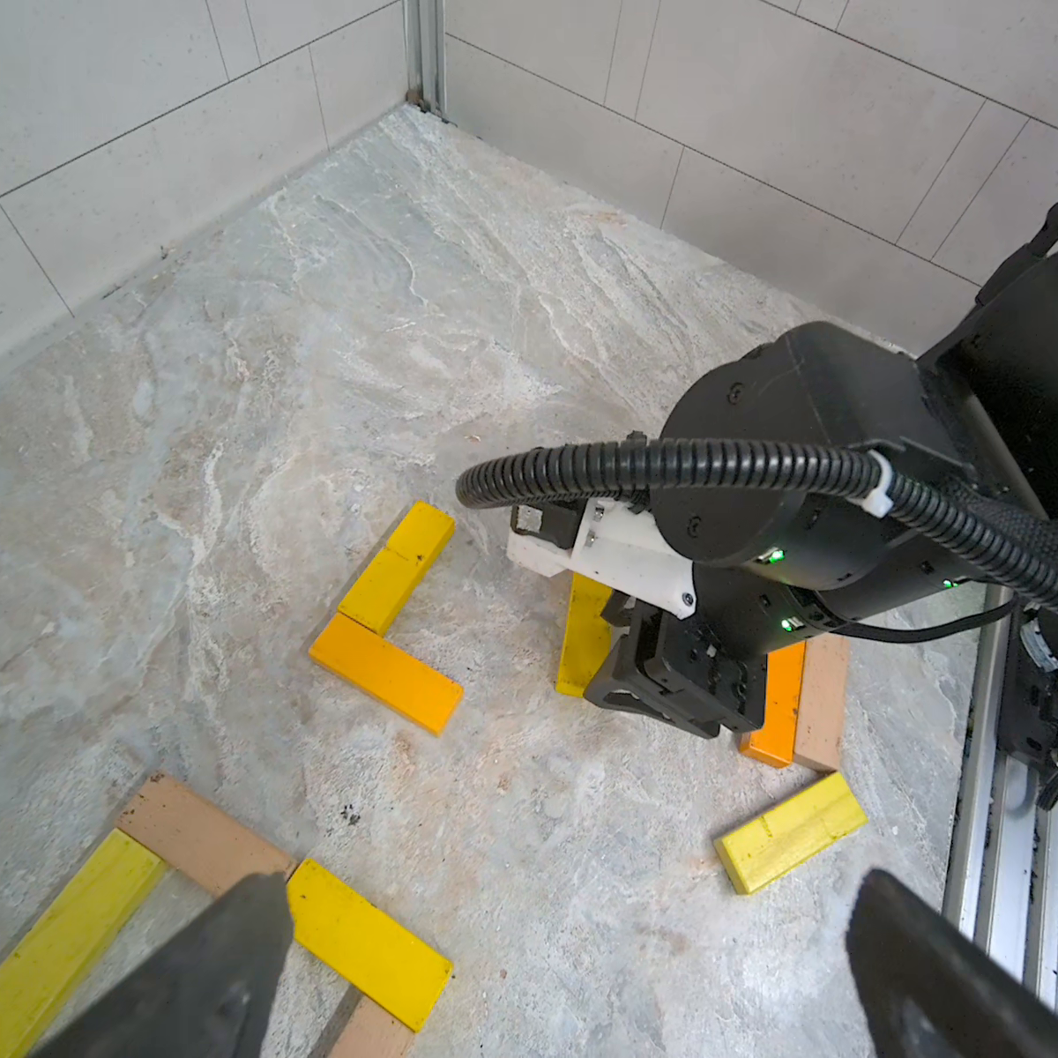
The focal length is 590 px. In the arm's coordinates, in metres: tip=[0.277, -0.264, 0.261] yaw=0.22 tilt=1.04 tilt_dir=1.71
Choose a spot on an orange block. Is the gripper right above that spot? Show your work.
Orange block: pixel (349, 648)
Spot straight below the gripper: (501, 933)
Offset right in the picture ~ -0.097 m
Offset up in the picture ~ 0.132 m
Picture right, in the arm's axes = (cos(yaw), sin(yaw)) = (cos(0.22), sin(0.22)) = (0.976, 0.218)
Picture up, in the arm's axes = (-sin(yaw), cos(yaw)) = (-0.218, 0.976)
Move = offset right * picture right + offset up * picture up = -0.097 * (0.976, 0.218) + 0.132 * (-0.218, 0.976) = (-0.123, 0.108) m
Goal = tip + move = (0.277, -0.264) + (-0.123, 0.108) = (0.154, -0.156) m
Distance to move = sqrt((-0.123)**2 + 0.108**2) = 0.164 m
Lined up (within 0.02 m)? 0.164 >= 0.02, so no
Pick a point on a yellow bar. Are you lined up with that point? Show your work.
Yellow bar: pixel (3, 1019)
Spot straight below the gripper: (501, 933)
Offset right in the picture ~ -0.212 m
Offset up in the picture ~ -0.031 m
Picture right, in the arm's axes = (cos(yaw), sin(yaw)) = (cos(0.22), sin(0.22)) = (0.976, 0.218)
Picture up, in the arm's axes = (-sin(yaw), cos(yaw)) = (-0.218, 0.976)
Move = offset right * picture right + offset up * picture up = -0.212 * (0.976, 0.218) + (-0.031) * (-0.218, 0.976) = (-0.200, -0.076) m
Goal = tip + move = (0.277, -0.264) + (-0.200, -0.076) = (0.077, -0.340) m
Distance to move = sqrt((-0.200)**2 + (-0.076)**2) = 0.214 m
Lined up (within 0.02 m)? 0.214 >= 0.02, so no
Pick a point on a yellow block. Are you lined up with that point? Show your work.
Yellow block: pixel (343, 931)
Spot straight below the gripper: (501, 933)
Offset right in the picture ~ -0.076 m
Offset up in the picture ~ 0.000 m
Picture right, in the arm's axes = (cos(yaw), sin(yaw)) = (cos(0.22), sin(0.22)) = (0.976, 0.218)
Picture up, in the arm's axes = (-sin(yaw), cos(yaw)) = (-0.218, 0.976)
Move = offset right * picture right + offset up * picture up = -0.076 * (0.976, 0.218) + 0.000 * (-0.218, 0.976) = (-0.074, -0.017) m
Goal = tip + move = (0.277, -0.264) + (-0.074, -0.017) = (0.203, -0.281) m
Distance to move = sqrt((-0.074)**2 + (-0.017)**2) = 0.076 m
Lined up (within 0.02 m)? 0.076 >= 0.02, so no
